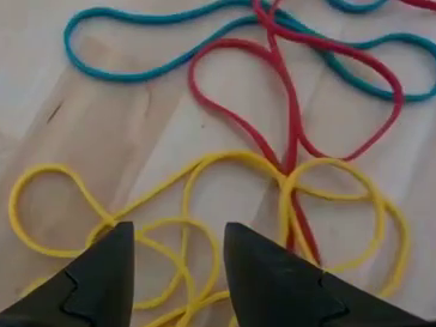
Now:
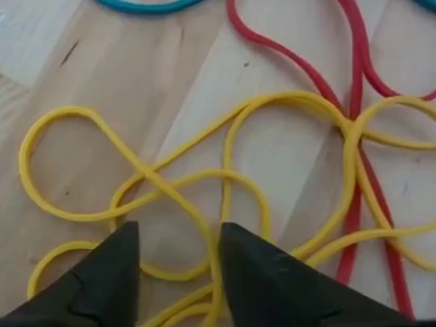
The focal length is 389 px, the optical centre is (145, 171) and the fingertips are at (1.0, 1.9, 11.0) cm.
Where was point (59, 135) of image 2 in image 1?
[40, 188]
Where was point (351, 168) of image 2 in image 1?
[285, 215]
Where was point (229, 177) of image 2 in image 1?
[187, 222]
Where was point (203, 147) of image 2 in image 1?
[165, 196]
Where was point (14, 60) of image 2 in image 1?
[7, 116]
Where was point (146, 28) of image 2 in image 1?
[119, 93]
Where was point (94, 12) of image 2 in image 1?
[75, 79]
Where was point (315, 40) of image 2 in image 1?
[259, 107]
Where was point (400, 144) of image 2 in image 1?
[325, 196]
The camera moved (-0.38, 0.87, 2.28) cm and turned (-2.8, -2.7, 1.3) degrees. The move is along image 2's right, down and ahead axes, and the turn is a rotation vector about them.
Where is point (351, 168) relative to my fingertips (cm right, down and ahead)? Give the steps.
In image 1: (285, 215)
Lens distortion: small
Corrected for the turn = (285, 215) rotated by (2.8, 2.7, -1.3) degrees = (306, 193)
Parallax in x = 306 − 351 = -45 px
Pixels from centre = 306 − 145 = 161 px
Depth = (focal length × move right − pixels from centre × move ahead) ÷ parallax = (389 × (-0.38) − 161 × 2.28) ÷ (-45) = (-147.82 − 367.08) ÷ (-45) = -514.9 ÷ (-45) = 11.4 cm
Right of the camera = (x − centre x) × depth ÷ focal length = (351 − 145) × 11.4 ÷ 389 = 6.0 cm
Down from the camera = (y − centre y) × depth ÷ focal length = (168 − 171) × 11.4 ÷ 389 = -0.1 cm
Offset = (right, down, depth) − fingertips = (6.0, -0.1, 11.4) − (1.0, 1.9, 11.0) = (5.0, -2.0, 0.4) cm
Between the fingers? no
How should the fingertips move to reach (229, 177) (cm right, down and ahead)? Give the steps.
In image 1: (187, 222)
Lens distortion: small
Corrected for the turn = (187, 222) rotated by (2.8, 2.7, -1.3) degrees = (206, 202)
Parallax in y = 202 − 177 = 25 px
Pixels from centre = 202 − 171 = 31 px
Depth = (focal length × move down − pixels from centre × move ahead) ÷ parallax = (389 × 0.87 − 31 × 2.28) ÷ 25 = (338.43 − 70.68) ÷ 25 = 267.75 ÷ 25 = 10.7 cm
Right of the camera = (x − centre x) × depth ÷ focal length = (229 − 145) × 10.7 ÷ 389 = 2.3 cm
Down from the camera = (y − centre y) × depth ÷ focal length = (177 − 171) × 10.7 ÷ 389 = 0.2 cm
Offset = (right, down, depth) − fingertips = (2.3, 0.2, 10.7) − (1.0, 1.9, 11.0) = (1.3, -1.7, -0.3) cm
Between the fingers? maybe
